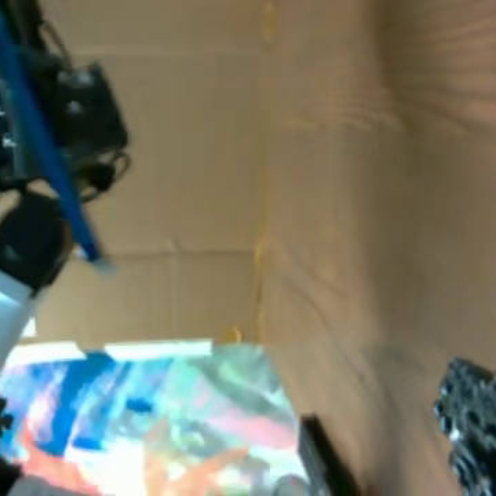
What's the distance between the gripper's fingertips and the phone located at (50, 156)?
roughly 21.8cm

